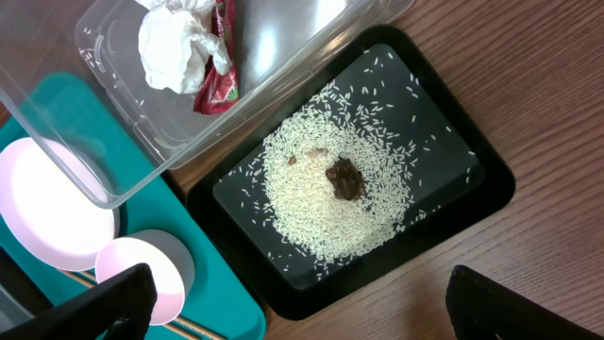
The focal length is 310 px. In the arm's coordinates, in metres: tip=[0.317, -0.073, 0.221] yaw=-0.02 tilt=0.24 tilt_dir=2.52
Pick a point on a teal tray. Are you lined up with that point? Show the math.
Teal tray: at (223, 310)
Spot straight below the gripper: (345, 140)
Error right in the picture ≈ -0.149 m
Error up in the picture ≈ -0.237 m
Picture right, in the arm's axes = (cos(yaw), sin(yaw)) = (cos(-0.02), sin(-0.02)) = (1.000, -0.020)
Picture up, in the arm's axes = (-sin(yaw), cos(yaw)) = (0.020, 1.000)
Move = error right × picture right + error up × picture up = -0.149 × (1.000, -0.020) + (-0.237) × (0.020, 1.000) = (-0.154, -0.234) m
Target = tip + move = (0.317, -0.073) + (-0.154, -0.234) = (0.163, -0.307) m
Distance to move = √((-0.154)² + (-0.234)²) = 0.280 m
Lined up (within 0.02 m)? 0.280 ≥ 0.02, so no
